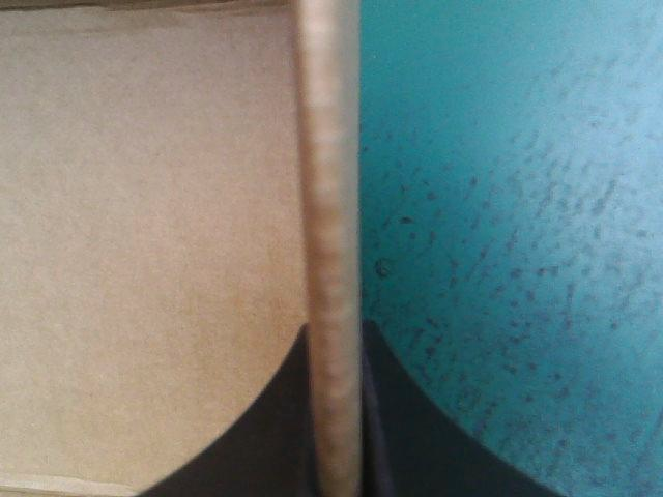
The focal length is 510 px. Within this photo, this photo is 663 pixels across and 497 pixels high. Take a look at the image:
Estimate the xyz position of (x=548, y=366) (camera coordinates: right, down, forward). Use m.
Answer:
(0.085, 0.055, 0.201)

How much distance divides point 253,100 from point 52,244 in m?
0.089

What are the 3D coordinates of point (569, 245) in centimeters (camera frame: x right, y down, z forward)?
(9.5, 0.9, 20.4)

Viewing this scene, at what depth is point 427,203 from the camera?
9.17 inches

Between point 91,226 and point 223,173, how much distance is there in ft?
0.169

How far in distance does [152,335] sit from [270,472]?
0.132 metres

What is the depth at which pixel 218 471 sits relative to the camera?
2.54 inches

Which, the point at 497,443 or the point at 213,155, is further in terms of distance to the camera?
the point at 497,443

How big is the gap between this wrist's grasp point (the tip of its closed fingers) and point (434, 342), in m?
0.111

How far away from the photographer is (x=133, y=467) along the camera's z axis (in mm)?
199

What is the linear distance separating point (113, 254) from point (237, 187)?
0.169 feet

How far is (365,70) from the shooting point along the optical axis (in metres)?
0.257

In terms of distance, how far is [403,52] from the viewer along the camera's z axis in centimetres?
24.9

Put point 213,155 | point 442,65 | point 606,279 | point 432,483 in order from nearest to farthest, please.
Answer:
point 432,483 < point 213,155 < point 606,279 < point 442,65

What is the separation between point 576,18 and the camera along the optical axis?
21.5cm

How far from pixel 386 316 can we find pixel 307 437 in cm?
16.3

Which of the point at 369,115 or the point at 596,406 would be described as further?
the point at 369,115

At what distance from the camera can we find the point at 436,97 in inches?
9.37

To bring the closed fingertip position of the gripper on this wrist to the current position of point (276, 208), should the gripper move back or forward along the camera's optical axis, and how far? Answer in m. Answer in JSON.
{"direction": "forward", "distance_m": 0.043}

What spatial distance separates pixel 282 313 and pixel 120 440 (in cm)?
8.6

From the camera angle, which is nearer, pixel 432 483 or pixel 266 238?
pixel 432 483

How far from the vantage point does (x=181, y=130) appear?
0.165 meters

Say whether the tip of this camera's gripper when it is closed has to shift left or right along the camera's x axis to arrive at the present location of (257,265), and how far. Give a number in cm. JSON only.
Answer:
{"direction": "left", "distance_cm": 2.6}

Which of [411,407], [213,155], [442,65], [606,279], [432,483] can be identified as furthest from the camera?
[442,65]

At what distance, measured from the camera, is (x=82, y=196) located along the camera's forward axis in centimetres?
17.5

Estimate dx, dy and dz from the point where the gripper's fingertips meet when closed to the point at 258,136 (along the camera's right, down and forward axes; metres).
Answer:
(-0.024, -0.060, 0.039)

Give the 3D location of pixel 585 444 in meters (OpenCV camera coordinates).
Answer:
(0.095, 0.082, 0.192)
